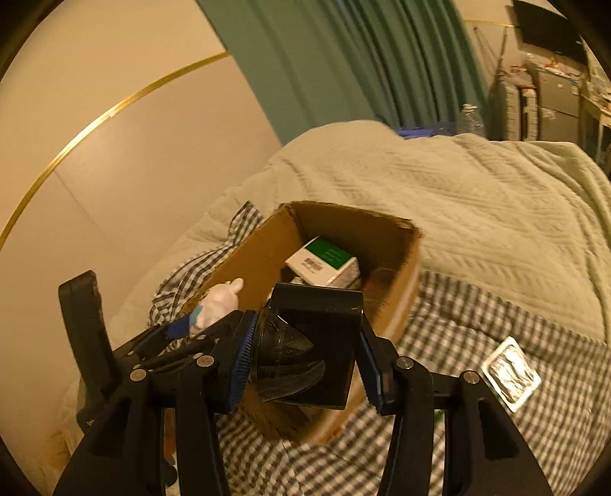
Of the spot at x=358, y=348 and the spot at x=472, y=366, the camera is closer to the spot at x=358, y=348.
Comparing the spot at x=494, y=334 and the spot at x=309, y=360, the more distant object is the spot at x=494, y=334.
From the lens, the spot at x=434, y=356 is about 268 millimeters away.
From the camera, the spot at x=358, y=416 is more distant than the spot at x=282, y=319 by 141 millimeters.
